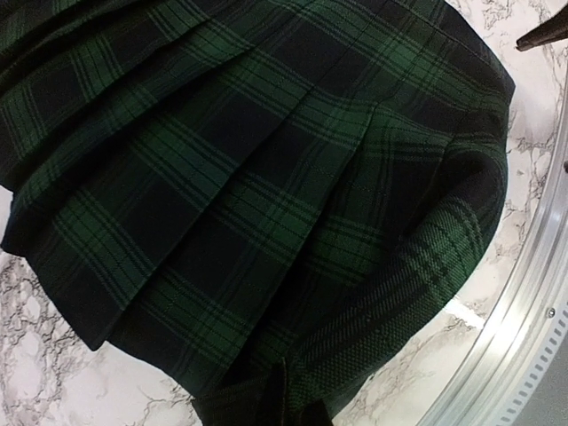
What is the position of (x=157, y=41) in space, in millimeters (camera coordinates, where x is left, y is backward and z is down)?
(108, -200, -146)

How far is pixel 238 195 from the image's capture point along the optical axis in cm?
19.1

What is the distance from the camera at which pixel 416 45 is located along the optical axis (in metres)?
0.197

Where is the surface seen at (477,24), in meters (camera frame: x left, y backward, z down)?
(-0.190, -0.218, -0.197)

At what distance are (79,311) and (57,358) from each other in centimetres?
10.8

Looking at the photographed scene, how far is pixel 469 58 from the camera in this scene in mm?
195

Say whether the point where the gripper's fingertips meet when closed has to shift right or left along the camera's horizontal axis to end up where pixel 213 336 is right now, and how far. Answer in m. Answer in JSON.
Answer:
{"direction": "left", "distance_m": 0.050}

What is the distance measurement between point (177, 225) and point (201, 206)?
0.020m

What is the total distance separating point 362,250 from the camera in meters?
0.181

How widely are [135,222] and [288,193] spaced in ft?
0.346

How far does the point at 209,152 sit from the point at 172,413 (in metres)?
0.219

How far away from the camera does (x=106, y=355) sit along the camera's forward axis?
210 millimetres

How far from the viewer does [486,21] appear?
218 mm

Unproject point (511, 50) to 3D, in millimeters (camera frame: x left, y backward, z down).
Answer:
(-231, -218, -176)

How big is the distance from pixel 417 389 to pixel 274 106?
0.252 meters

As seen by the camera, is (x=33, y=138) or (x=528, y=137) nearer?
(x=33, y=138)

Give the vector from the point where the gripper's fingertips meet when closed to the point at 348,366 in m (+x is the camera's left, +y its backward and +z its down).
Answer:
(-0.021, -0.007, 0.001)

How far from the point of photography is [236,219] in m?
0.189

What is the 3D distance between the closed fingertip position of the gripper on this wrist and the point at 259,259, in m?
0.098

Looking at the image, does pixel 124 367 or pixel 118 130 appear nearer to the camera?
pixel 118 130

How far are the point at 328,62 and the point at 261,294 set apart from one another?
0.559 feet

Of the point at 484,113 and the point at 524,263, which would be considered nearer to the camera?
the point at 484,113

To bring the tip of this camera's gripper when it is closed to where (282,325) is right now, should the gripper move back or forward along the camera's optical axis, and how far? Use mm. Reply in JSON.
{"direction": "forward", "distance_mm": 89}

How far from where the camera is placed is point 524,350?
211mm

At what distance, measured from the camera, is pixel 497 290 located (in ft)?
0.696
